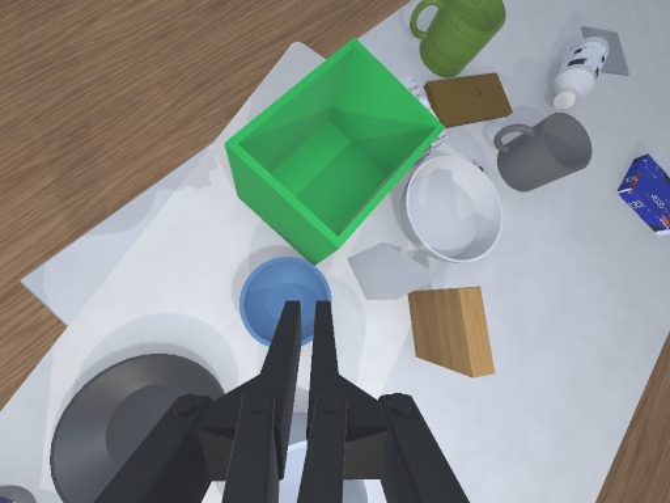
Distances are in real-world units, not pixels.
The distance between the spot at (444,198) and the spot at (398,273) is 16.3 centimeters.
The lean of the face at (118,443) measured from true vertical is 90°.
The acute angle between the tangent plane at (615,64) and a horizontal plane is 0°.
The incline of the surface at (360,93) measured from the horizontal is 90°.
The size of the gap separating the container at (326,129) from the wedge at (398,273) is 2.5 centimeters.
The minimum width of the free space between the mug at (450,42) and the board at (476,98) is 0.9 centimeters.
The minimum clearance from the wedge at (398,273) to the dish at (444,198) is 2.7 centimeters.
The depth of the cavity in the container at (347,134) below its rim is 11.7 centimeters.
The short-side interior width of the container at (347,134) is 11.1 centimeters.
